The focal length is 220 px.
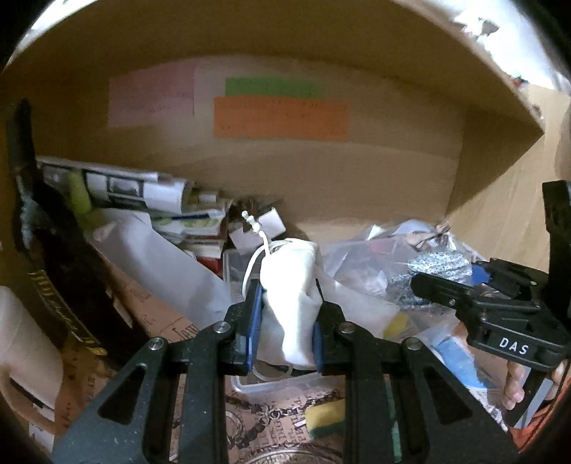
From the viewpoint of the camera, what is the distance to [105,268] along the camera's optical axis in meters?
0.151

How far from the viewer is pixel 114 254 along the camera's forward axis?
158mm

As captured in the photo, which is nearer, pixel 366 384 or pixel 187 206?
pixel 366 384

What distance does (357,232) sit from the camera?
1.388 feet

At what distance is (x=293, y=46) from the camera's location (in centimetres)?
21.6

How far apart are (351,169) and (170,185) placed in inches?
11.22

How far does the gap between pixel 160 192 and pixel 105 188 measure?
64 mm

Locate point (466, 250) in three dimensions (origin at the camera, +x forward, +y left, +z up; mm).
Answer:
(378, -422, -47)

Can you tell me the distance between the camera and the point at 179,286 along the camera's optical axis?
213 millimetres

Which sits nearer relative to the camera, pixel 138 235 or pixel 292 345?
pixel 292 345

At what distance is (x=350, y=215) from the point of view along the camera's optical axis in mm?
400

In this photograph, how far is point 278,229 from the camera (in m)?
0.297

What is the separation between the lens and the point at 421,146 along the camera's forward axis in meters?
0.349

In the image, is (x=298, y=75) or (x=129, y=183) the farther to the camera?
(x=298, y=75)

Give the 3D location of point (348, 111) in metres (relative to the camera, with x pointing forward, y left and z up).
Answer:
(0.300, -0.099, 0.188)

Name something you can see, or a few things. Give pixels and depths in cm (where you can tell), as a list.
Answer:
- white cloth drawstring pouch (291,286): 9.0 cm
- yellow-green sponge (327,416): 13.0 cm
- dark bottle (46,250)

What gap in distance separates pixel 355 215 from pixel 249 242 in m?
0.217

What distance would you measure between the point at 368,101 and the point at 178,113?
0.967 ft
